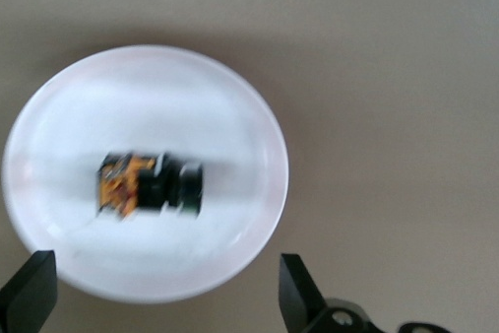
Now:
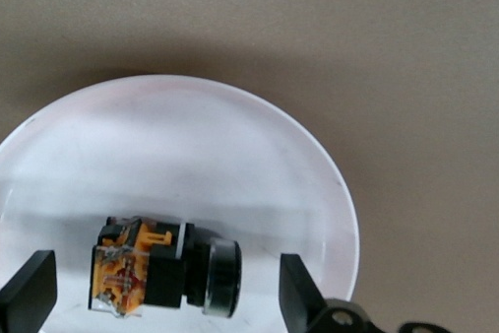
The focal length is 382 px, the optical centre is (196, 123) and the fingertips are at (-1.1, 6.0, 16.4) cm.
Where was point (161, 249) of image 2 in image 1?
[146, 171]
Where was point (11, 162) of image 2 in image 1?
[34, 116]
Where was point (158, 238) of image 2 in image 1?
[144, 164]
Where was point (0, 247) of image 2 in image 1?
[31, 180]
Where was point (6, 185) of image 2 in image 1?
[32, 134]
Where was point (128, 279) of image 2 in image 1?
[124, 192]
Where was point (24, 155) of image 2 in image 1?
[43, 111]
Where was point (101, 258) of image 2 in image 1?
[104, 179]
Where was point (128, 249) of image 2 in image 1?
[123, 171]
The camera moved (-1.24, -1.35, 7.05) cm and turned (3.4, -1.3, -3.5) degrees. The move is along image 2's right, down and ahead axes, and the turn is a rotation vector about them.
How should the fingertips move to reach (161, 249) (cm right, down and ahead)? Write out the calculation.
In image 1: (146, 171)
Lens distortion: small
With the camera's turn undone = (146, 171) rotated by (-3.4, 1.3, 3.5) degrees = (151, 191)
Parallax in y = 191 - 249 = -58 px
Pixels from centre = 191 - 123 = 68 px
Depth = (focal length × move down - pixels from centre × move ahead) / parallax = (382 × (-1.35) - 68 × 7.05) / (-58) = (-515.7 - 479.4) / (-58) = -995.1 / (-58) = 17.2 cm
Right of the camera = (x - centre x) × depth / focal length = (161 - 196) × 17.2 / 382 = -1.6 cm
Down from the camera = (y - centre y) × depth / focal length = (249 - 123) × 17.2 / 382 = 5.7 cm
From the fingertips = (right, down, depth) - fingertips = (-1.6, 5.7, 17.2) - (-1.1, 6.0, 16.4) = (-0.5, -0.3, 0.8) cm
Between the fingers? maybe
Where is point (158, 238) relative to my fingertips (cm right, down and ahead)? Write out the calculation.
In image 1: (144, 164)
Lens distortion: small
With the camera's turn undone = (144, 164) rotated by (-3.4, 1.3, 3.5) degrees = (149, 184)
Parallax in y = 184 - 238 = -54 px
Pixels from centre = 184 - 123 = 61 px
Depth = (focal length × move down - pixels from centre × move ahead) / parallax = (382 × (-1.35) - 61 × 7.05) / (-54) = (-515.7 - 430.05) / (-54) = -945.75 / (-54) = 17.5 cm
Right of the camera = (x - centre x) × depth / focal length = (158 - 196) × 17.5 / 382 = -1.7 cm
Down from the camera = (y - centre y) × depth / focal length = (238 - 123) × 17.5 / 382 = 5.3 cm
From the fingertips = (right, down, depth) - fingertips = (-1.7, 5.3, 17.5) - (-1.1, 6.0, 16.4) = (-0.6, -0.7, 1.1) cm
Between the fingers? maybe
